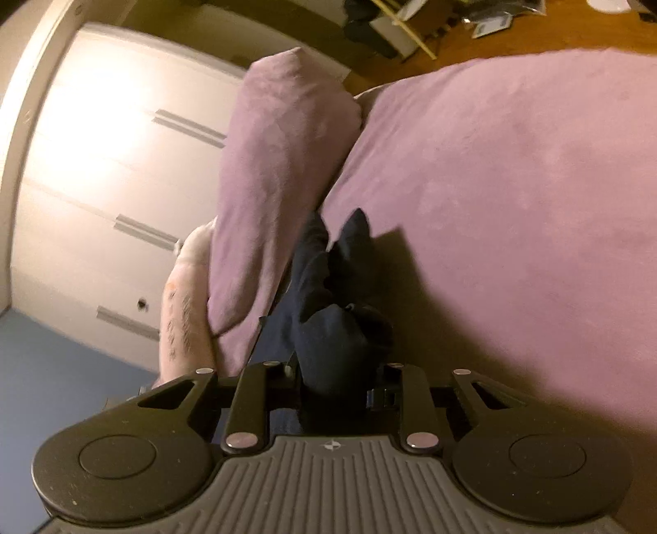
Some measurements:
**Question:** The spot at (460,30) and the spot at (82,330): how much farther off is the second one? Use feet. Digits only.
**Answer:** 2.4

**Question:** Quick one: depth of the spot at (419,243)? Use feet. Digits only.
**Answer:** 0.9

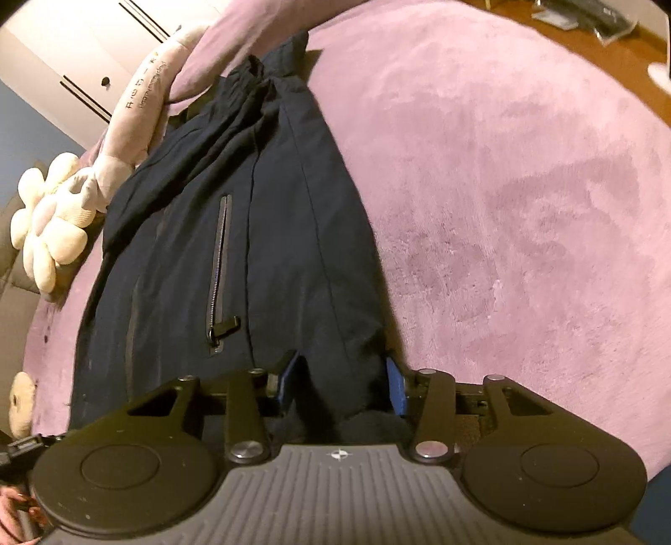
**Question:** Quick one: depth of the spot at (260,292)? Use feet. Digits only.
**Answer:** 0.6

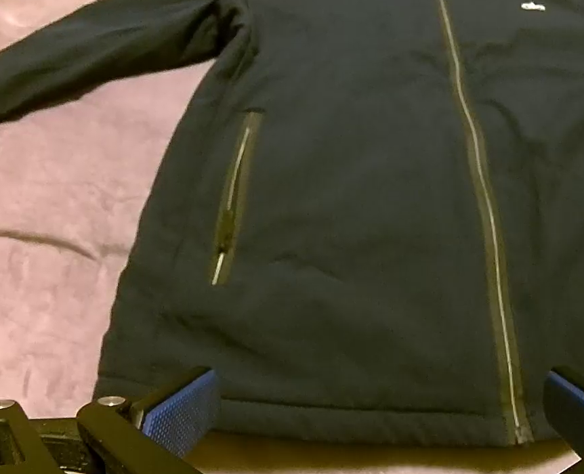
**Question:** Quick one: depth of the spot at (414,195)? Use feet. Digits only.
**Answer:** 1.1

